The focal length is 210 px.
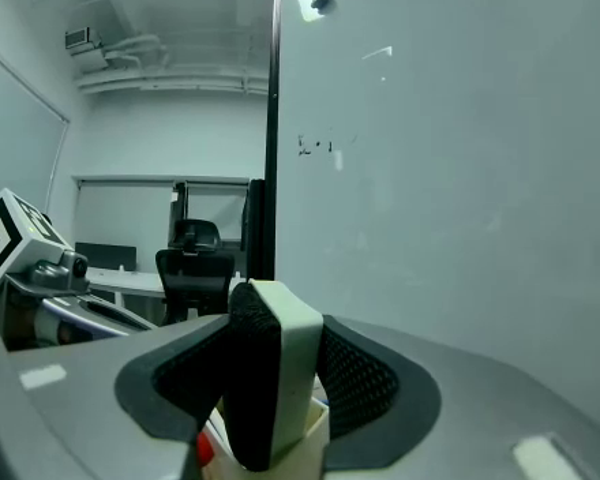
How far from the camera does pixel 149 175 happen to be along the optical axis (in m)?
1.880

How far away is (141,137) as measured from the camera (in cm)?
181.3

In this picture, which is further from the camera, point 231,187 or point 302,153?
point 231,187

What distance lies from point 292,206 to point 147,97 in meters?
2.956

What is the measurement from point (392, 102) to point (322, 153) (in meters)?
0.074

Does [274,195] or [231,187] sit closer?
[274,195]

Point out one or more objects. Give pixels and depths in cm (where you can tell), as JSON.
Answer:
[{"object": "eraser", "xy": [281, 374], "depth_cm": 8.0}, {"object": "box", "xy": [306, 465]}]

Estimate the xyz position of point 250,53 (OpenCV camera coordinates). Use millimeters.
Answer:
(-557, -2241, 1861)

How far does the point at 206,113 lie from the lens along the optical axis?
197.7 cm

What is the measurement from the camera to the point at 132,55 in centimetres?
131.0

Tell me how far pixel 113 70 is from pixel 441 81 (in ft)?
10.591

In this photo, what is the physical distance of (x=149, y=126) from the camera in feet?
5.986

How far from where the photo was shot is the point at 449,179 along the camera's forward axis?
0.109 metres

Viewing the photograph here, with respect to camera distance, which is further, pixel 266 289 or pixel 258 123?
pixel 258 123

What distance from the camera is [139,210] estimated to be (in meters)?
1.902

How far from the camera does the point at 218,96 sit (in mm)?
1987

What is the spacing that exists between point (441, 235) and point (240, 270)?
1.987m

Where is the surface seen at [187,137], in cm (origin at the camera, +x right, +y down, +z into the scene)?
(-127.2, -116.4, 195.5)
